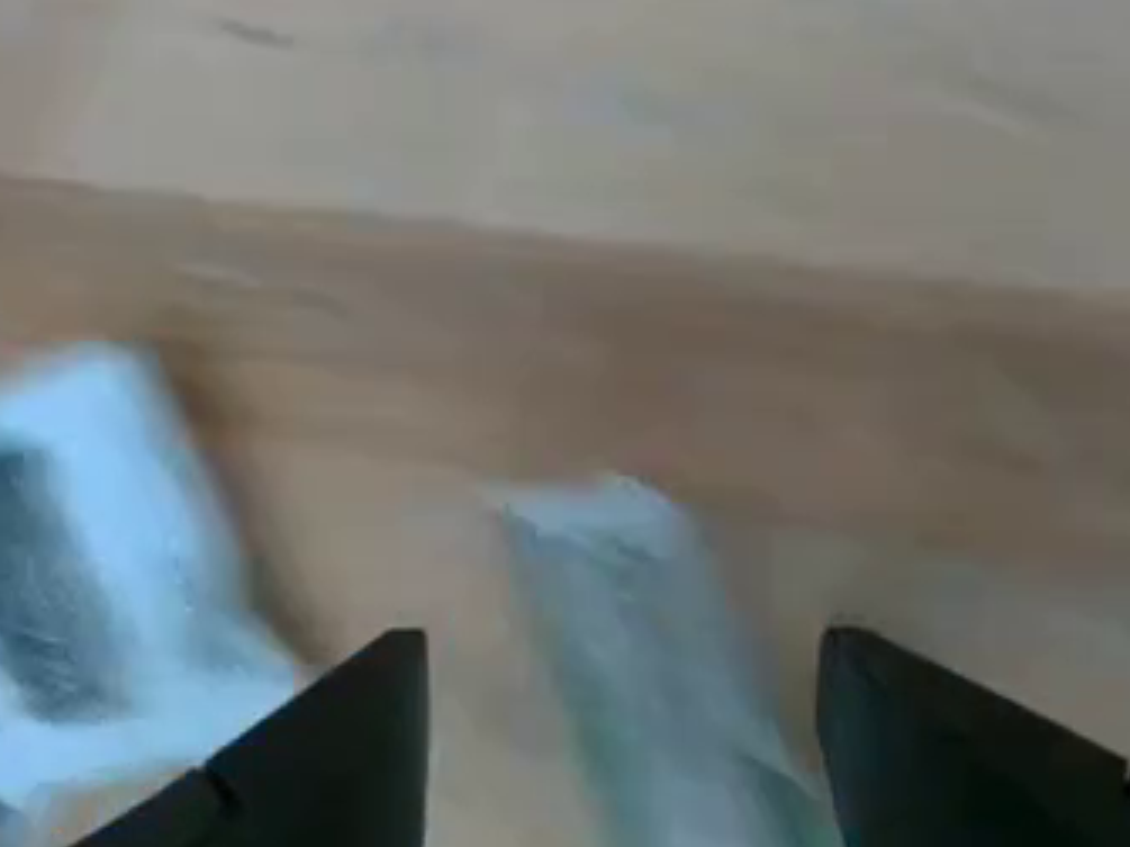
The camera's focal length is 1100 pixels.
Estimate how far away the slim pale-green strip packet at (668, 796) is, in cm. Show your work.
Actual size ≈ 2.4 cm
Opposite edges: (598, 821), (792, 753)
Size in the image = sqrt((792 - 598)^2 + (821 - 753)^2) = 206 px
Distance from the camera = focal length * actual size / size in the image = 1100 * 2.4 / 206 = 12.8 cm
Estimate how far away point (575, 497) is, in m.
0.113
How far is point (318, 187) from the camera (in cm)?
11.2
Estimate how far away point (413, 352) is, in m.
0.114
